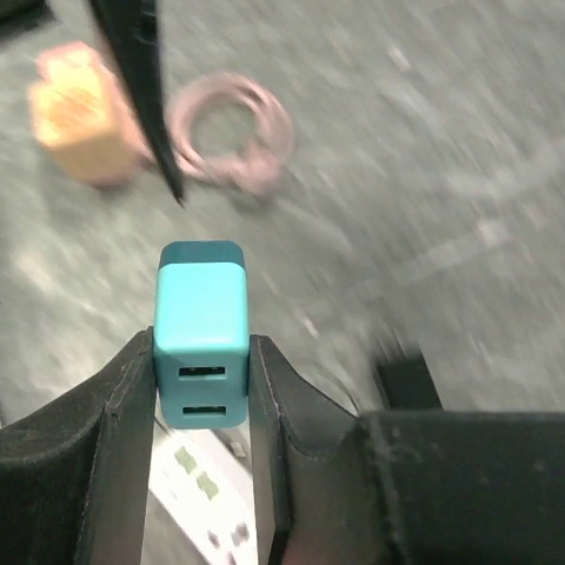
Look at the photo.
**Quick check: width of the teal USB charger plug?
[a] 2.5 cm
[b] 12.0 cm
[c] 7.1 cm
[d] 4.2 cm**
[a] 2.5 cm

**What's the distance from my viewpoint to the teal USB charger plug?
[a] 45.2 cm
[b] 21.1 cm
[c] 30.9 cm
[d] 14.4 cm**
[d] 14.4 cm

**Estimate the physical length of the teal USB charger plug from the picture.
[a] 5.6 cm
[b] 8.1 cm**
[a] 5.6 cm

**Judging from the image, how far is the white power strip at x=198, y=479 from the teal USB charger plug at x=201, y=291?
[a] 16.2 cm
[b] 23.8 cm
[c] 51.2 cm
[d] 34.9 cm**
[b] 23.8 cm

